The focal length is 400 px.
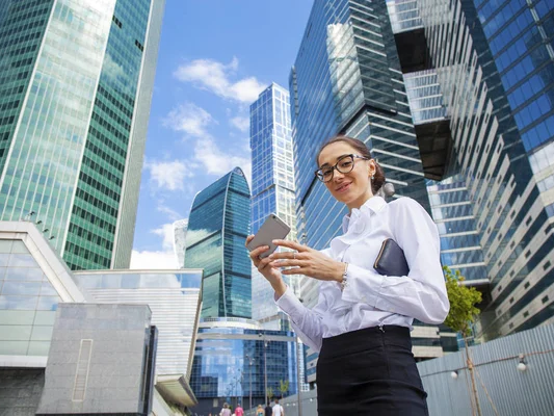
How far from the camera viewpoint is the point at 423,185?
231 feet

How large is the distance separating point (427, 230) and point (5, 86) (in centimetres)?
8778

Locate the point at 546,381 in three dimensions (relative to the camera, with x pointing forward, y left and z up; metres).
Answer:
(12.32, -8.26, -5.31)

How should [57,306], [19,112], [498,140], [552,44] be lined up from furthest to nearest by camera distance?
[19,112] > [498,140] > [552,44] > [57,306]

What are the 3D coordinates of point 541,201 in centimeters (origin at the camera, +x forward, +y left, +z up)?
(4569, -3004, 77)

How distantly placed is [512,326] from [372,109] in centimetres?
4281

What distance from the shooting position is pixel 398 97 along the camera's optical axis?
3128 inches

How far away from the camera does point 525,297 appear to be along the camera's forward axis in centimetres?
5317

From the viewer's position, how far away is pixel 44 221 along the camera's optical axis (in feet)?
215

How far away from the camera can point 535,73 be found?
47592 millimetres

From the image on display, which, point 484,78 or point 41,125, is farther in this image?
point 41,125

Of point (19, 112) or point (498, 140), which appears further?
point (19, 112)

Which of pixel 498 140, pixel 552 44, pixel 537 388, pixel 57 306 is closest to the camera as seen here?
pixel 537 388

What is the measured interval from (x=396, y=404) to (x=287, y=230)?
0.82 metres

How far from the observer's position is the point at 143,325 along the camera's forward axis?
1695cm

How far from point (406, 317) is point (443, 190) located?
8097 centimetres

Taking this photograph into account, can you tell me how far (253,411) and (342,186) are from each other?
233 feet

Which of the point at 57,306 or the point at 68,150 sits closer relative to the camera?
the point at 57,306

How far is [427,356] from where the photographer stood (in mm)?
58501

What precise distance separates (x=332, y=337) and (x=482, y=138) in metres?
68.1

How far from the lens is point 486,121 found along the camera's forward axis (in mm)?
57843

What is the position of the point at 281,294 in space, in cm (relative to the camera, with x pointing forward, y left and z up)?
(226, -2, -49)

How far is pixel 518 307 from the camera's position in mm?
55703
